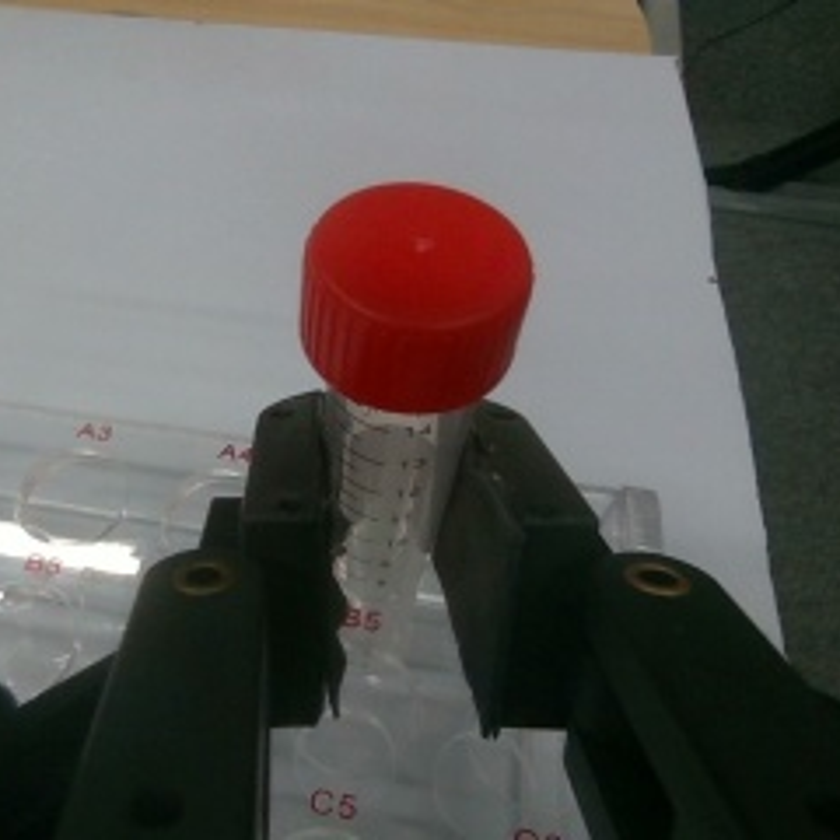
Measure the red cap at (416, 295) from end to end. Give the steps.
Actual size ≈ 1.8 cm
Opposite edges: (416, 183), (416, 411)
Size in the image = 411 − 183 = 228 px
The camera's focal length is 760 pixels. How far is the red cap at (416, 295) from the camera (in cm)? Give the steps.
Depth = focal length × actual size ÷ size in the image = 760 × 1.8 ÷ 228 = 6.0 cm
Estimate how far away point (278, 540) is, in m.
0.074
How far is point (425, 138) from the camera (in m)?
0.281
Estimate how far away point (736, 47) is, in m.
1.392
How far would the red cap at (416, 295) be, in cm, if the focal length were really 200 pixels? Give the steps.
Depth = focal length × actual size ÷ size in the image = 200 × 1.8 ÷ 228 = 1.6 cm
